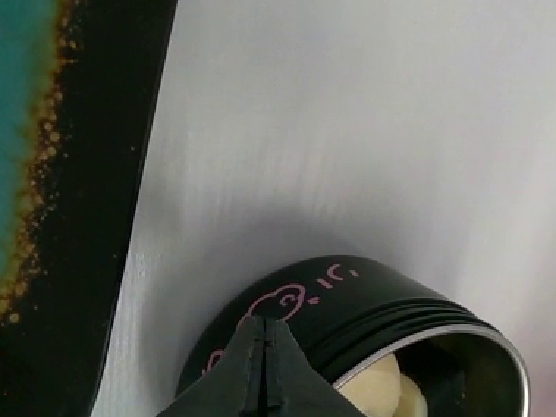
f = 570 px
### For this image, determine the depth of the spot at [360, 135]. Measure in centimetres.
21.0 centimetres or so.

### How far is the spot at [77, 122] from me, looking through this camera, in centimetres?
The camera is 14.5 centimetres from the spot at [77, 122].

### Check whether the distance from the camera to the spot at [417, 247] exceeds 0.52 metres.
no

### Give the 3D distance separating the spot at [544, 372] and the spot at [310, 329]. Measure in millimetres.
Straight line: 220 millimetres.

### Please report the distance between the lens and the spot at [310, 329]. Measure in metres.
It's 0.167 metres away.

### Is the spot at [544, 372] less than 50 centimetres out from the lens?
yes

